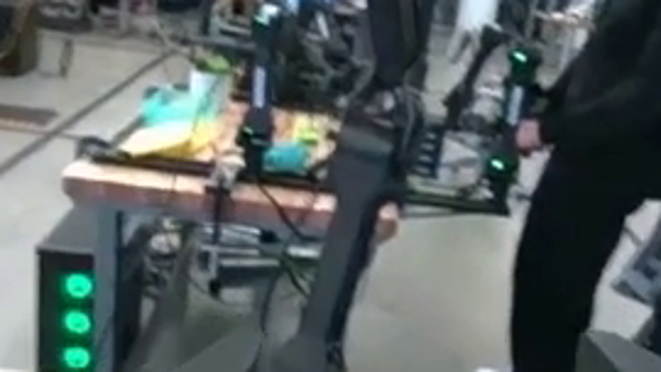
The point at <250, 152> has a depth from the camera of 1.97m.
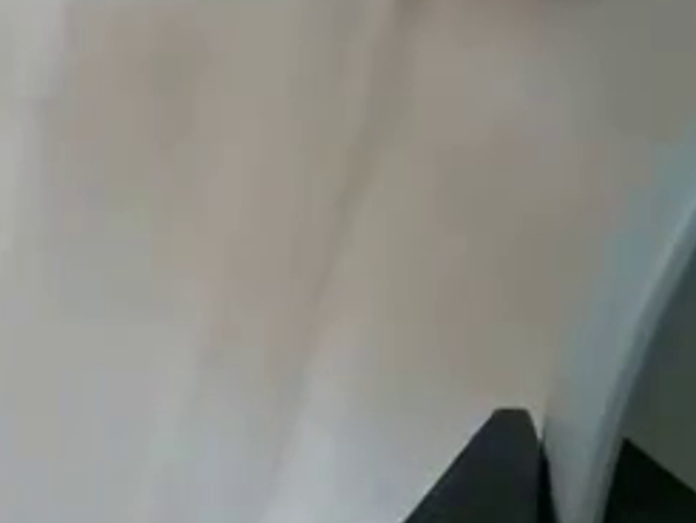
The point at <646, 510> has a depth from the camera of 0.07m.
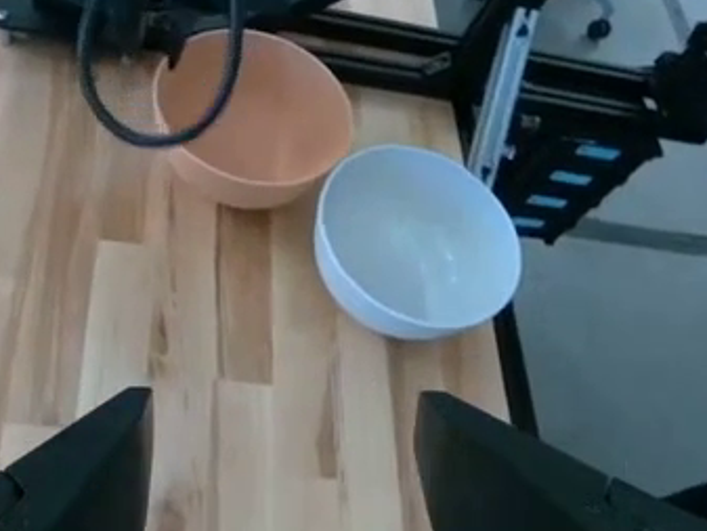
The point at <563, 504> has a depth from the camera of 0.07m.
